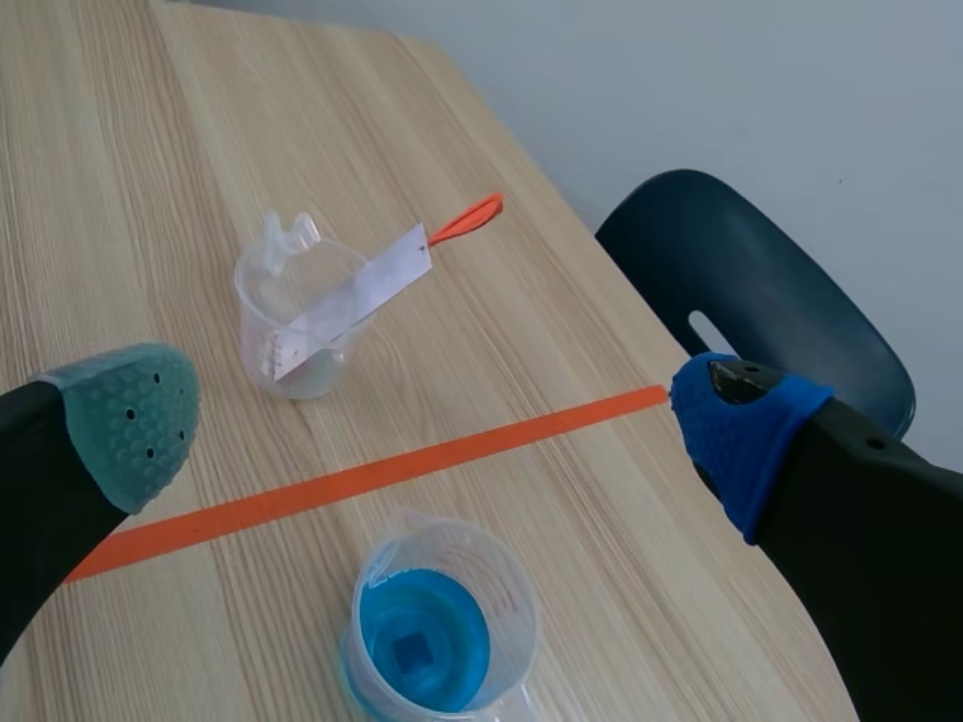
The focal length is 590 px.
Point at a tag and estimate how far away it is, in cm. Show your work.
Position in the image: (402, 262)
Endpoints: (274, 359), (428, 243)
Size in the image = sqrt((428 - 274)**2 + (359 - 243)**2) = 193 px
Real size ~ 12.2 cm
Depth = focal length * real size / size in the image = 590 * 12.2 / 193 = 37.3 cm
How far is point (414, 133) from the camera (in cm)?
70.6
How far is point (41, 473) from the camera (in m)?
0.076
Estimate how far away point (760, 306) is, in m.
0.712
